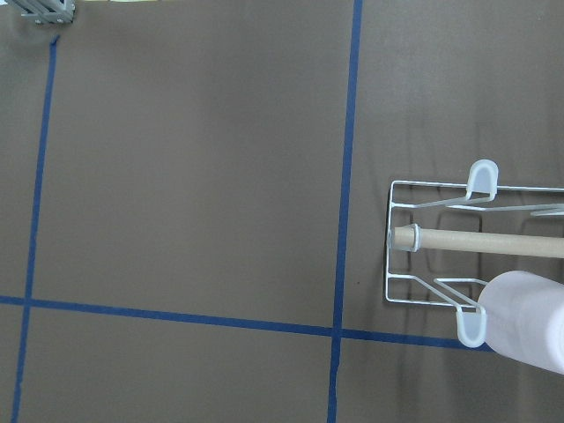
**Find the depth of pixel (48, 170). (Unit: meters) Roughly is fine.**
0.53

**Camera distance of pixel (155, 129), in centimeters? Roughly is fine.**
51

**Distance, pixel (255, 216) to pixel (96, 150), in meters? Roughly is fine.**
0.23

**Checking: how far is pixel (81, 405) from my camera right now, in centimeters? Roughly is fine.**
50

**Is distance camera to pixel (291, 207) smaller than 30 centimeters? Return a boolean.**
false

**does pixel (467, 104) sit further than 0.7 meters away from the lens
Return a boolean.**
false

